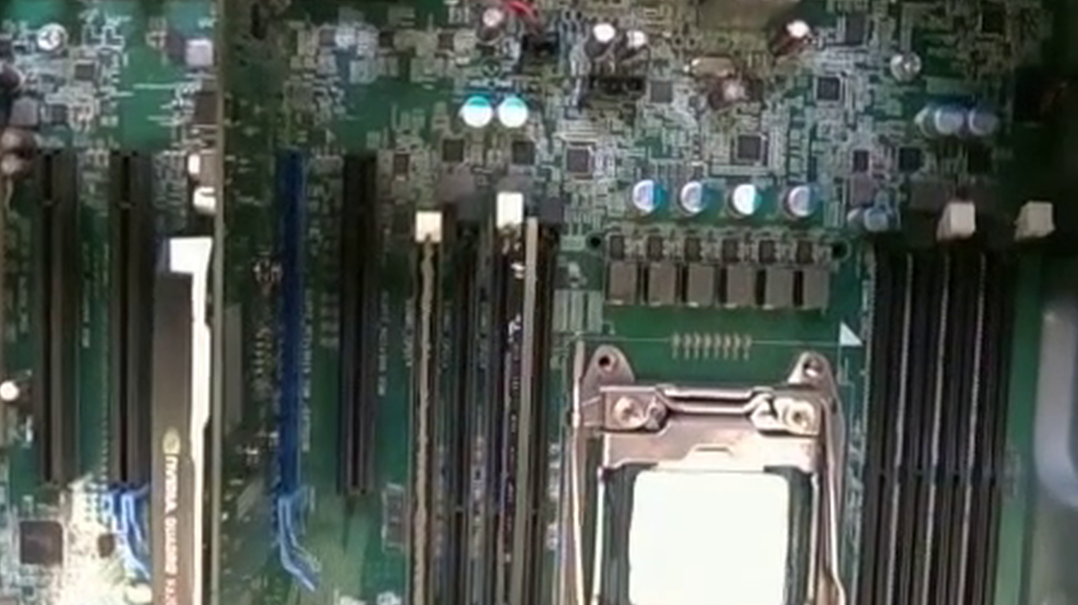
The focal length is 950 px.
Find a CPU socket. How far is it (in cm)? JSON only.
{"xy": [704, 488], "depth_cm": 25.4}
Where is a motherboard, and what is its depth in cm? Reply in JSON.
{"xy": [308, 327], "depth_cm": 25.7}
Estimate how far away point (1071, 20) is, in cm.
24.7
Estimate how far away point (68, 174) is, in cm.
24.9
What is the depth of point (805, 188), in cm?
24.6
